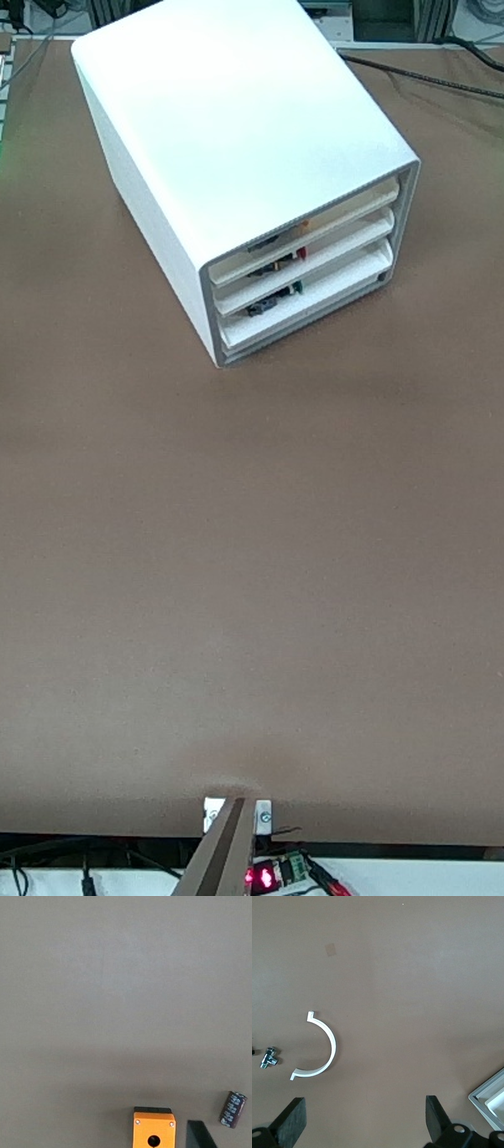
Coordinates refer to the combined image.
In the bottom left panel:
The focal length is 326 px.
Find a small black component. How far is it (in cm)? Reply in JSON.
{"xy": [232, 1109], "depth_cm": 58.9}
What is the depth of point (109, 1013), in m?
0.617
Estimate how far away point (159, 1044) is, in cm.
61.5
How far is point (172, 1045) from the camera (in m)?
0.613
